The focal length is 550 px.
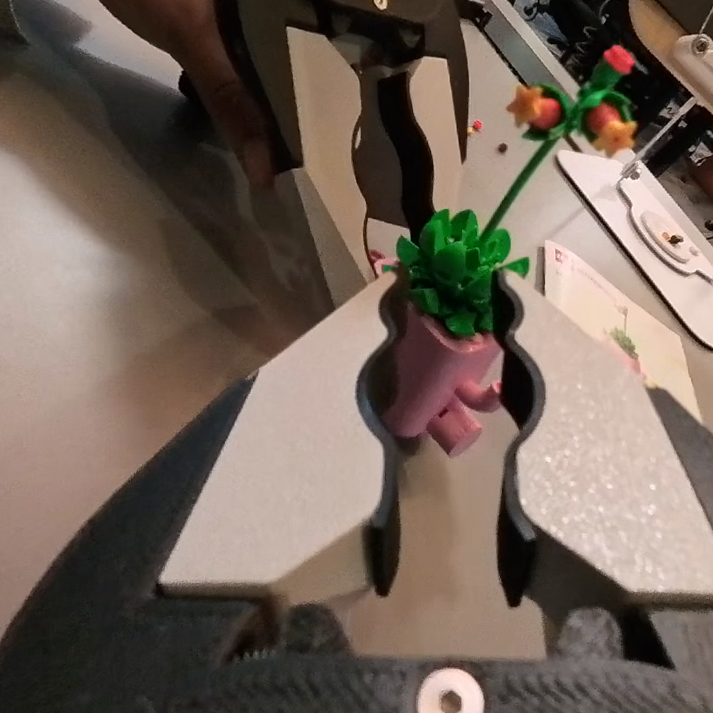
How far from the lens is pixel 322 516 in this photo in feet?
0.244

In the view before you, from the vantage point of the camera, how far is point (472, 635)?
0.601ft

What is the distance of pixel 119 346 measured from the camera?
0.186m

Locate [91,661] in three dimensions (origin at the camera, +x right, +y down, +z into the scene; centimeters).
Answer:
(-2.5, 3.1, 6.4)

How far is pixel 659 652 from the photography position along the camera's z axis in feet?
0.187

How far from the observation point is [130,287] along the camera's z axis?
20.0cm

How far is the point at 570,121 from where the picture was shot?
13.1 cm

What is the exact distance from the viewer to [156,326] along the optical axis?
0.642ft

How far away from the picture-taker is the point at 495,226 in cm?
17.7

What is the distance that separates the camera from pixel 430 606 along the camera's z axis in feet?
0.598
